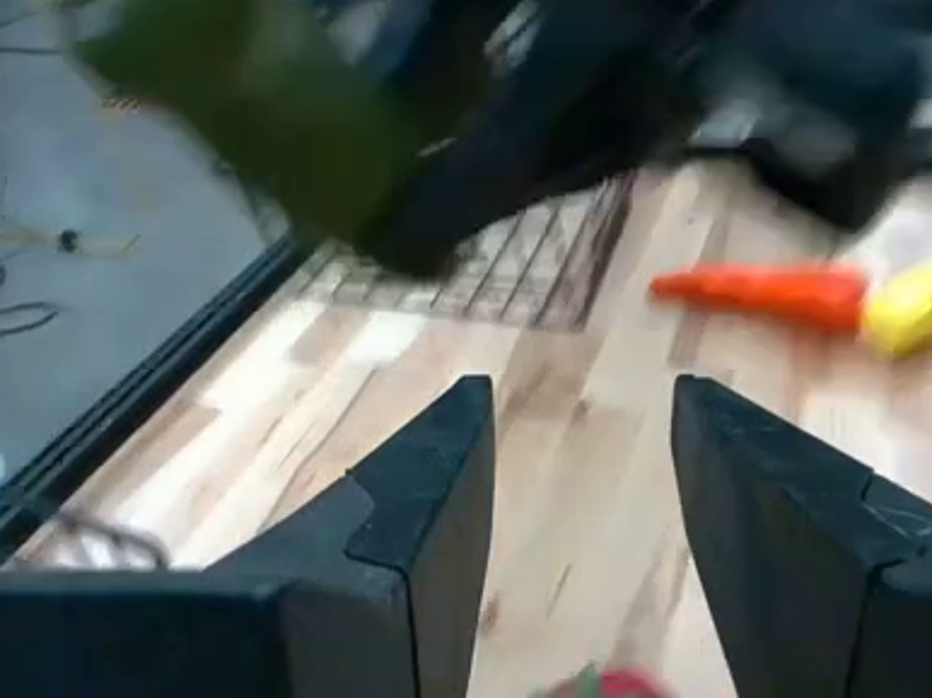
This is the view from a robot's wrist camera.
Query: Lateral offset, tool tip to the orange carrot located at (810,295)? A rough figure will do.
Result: right: 18 centimetres
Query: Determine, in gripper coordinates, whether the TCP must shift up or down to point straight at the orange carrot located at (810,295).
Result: down
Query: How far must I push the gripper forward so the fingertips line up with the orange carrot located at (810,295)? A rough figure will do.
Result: 37 centimetres
